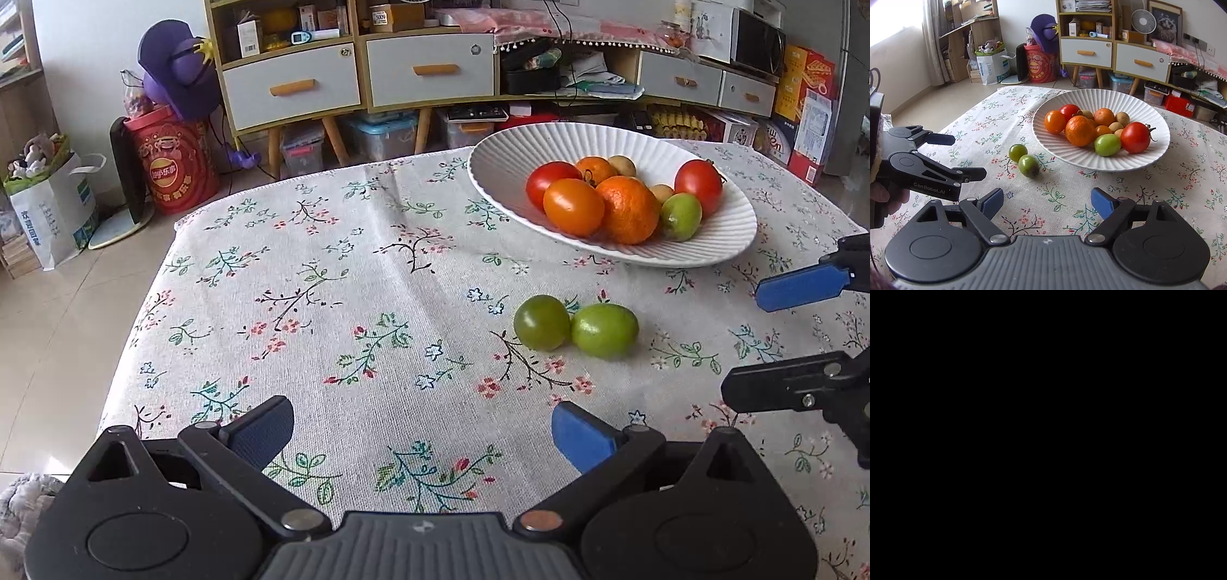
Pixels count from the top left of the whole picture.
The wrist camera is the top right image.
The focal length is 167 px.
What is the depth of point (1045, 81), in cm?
131.9
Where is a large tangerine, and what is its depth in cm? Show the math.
Location: (1080, 130)
Endpoints: (1071, 118), (1088, 144)
Size in pixels = sqrt((1088 - 1071)^2 + (144 - 118)^2) = 31 px
True size ≈ 4.1 cm
Depth = focal length * true size / size in pixels = 167 * 4.1 / 31 = 22.1 cm
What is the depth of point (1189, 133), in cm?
25.4
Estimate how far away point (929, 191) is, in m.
0.126
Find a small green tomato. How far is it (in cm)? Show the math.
Location: (1107, 145)
Endpoints: (1105, 133), (1110, 156)
Size in pixels = sqrt((1110 - 1105)^2 + (156 - 133)^2) = 24 px
True size ≈ 2.8 cm
Depth = focal length * true size / size in pixels = 167 * 2.8 / 24 = 19.5 cm
